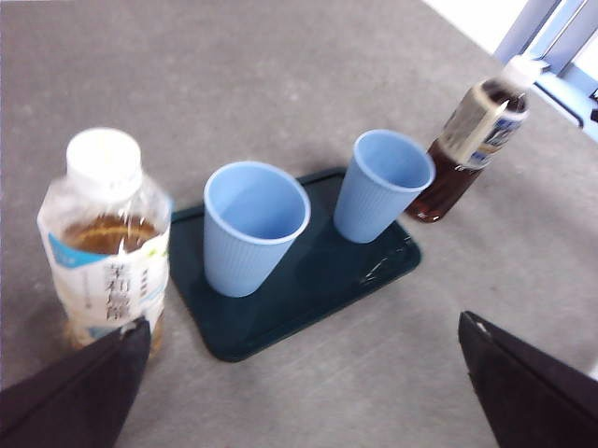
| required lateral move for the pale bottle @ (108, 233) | left |
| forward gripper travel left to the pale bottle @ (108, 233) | 8.6 cm |
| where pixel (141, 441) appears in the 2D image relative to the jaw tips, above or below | below |
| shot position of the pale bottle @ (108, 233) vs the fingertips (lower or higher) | higher |
